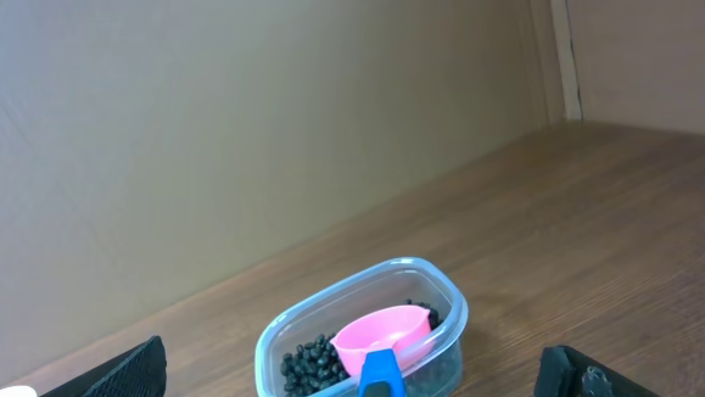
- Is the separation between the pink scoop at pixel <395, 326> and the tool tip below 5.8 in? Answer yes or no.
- No.
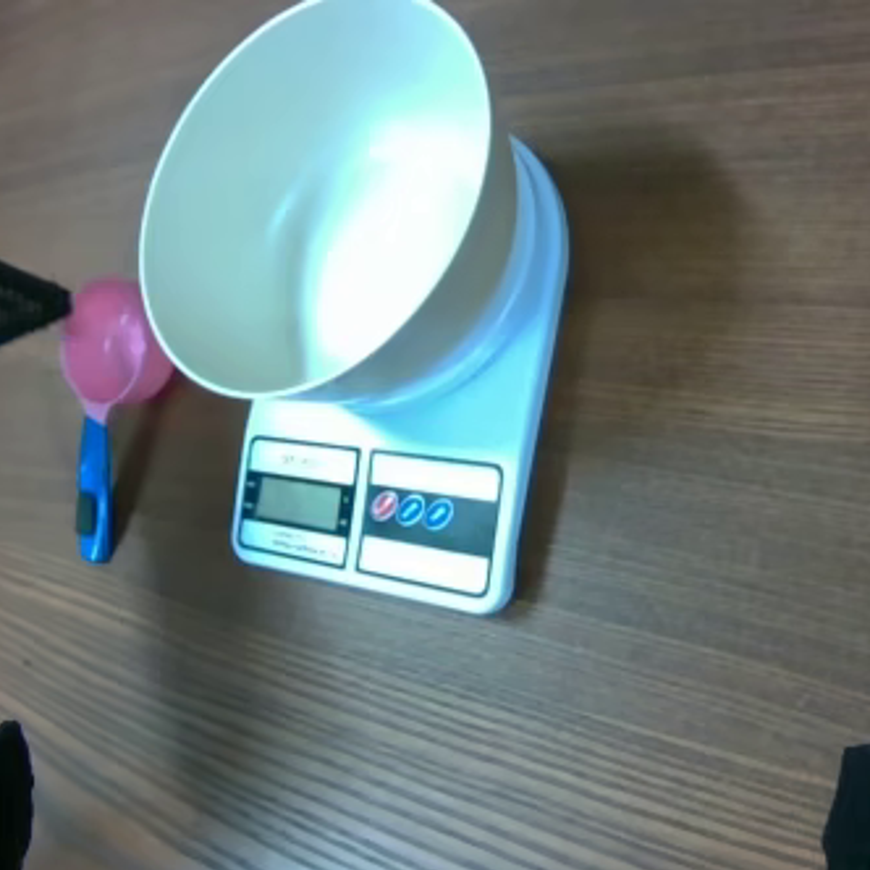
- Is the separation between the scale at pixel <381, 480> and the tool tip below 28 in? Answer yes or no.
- Yes.
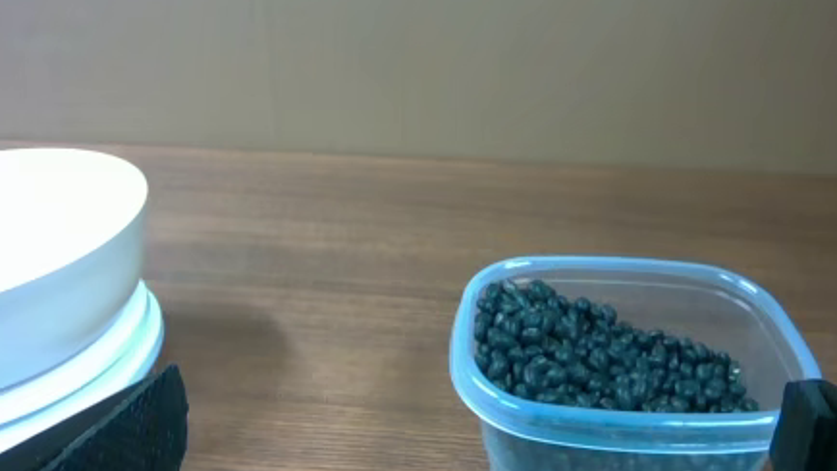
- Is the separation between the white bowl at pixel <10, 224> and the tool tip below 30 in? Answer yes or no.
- Yes.
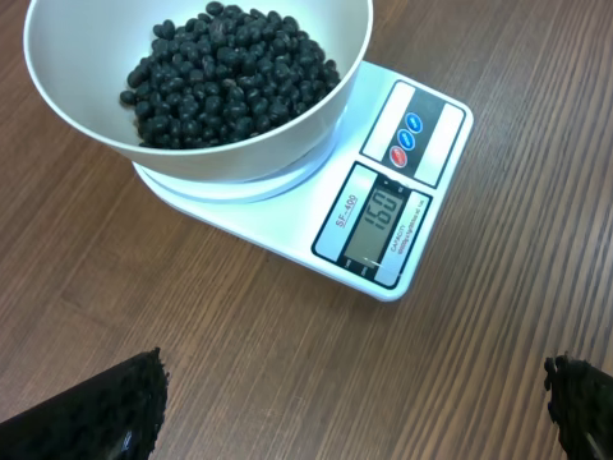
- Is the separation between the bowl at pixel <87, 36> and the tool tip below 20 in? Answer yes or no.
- Yes.
